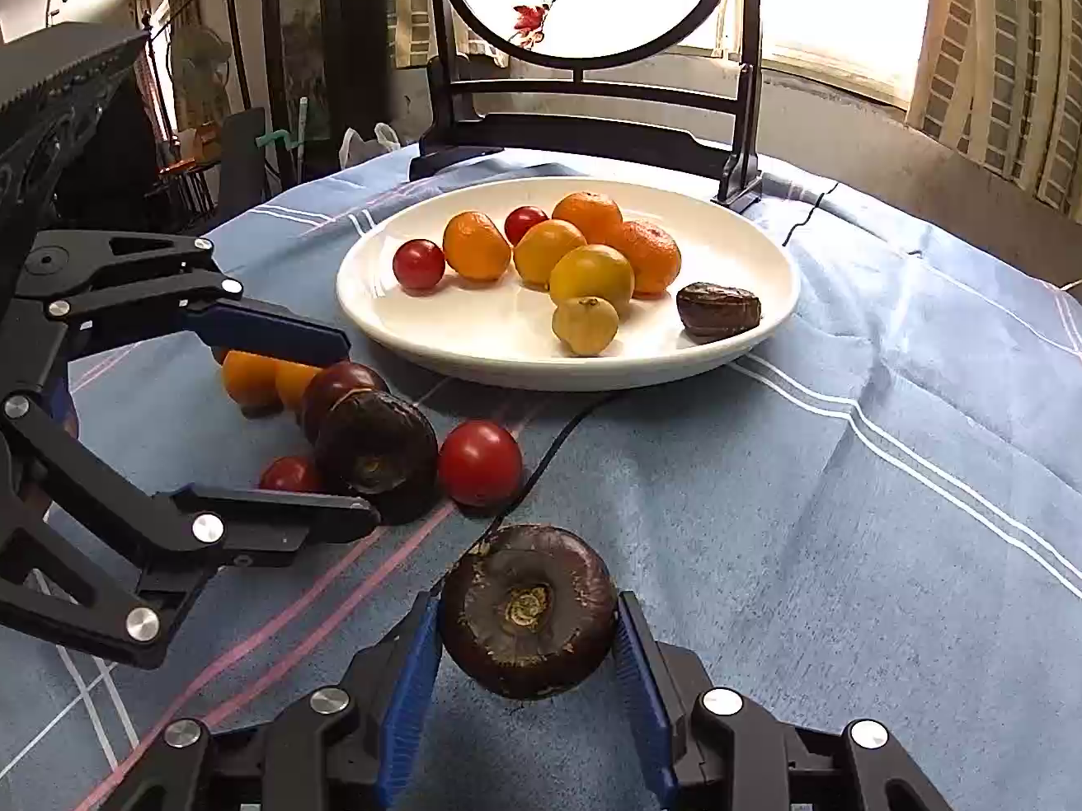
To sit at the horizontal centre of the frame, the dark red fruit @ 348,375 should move right.
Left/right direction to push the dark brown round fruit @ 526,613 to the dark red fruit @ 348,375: left.
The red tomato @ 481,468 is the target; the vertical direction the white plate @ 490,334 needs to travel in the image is down.
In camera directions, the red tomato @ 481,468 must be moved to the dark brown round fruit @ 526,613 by 1 centimeter to the right, 3 centimeters down and 6 centimeters back.
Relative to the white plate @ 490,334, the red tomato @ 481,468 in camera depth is closer.
